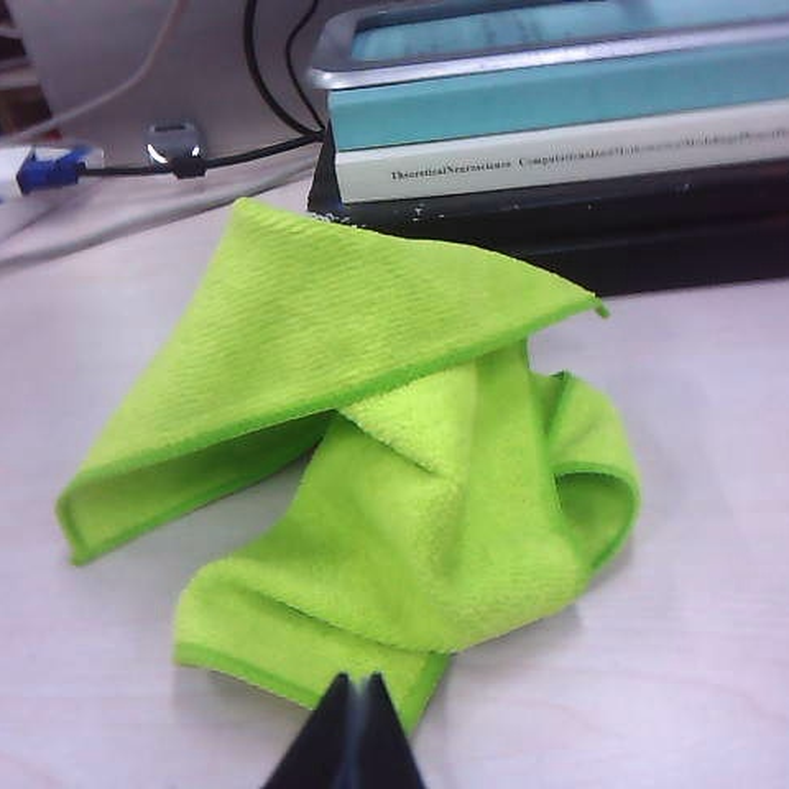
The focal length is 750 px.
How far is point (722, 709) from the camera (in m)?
0.201
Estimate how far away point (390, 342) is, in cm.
21.4
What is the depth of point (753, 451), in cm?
27.5
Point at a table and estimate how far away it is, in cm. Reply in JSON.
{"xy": [778, 543], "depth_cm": 24.1}
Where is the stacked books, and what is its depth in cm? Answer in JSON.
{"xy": [600, 132], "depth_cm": 35.9}
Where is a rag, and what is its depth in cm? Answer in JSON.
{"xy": [383, 459], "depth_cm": 21.9}
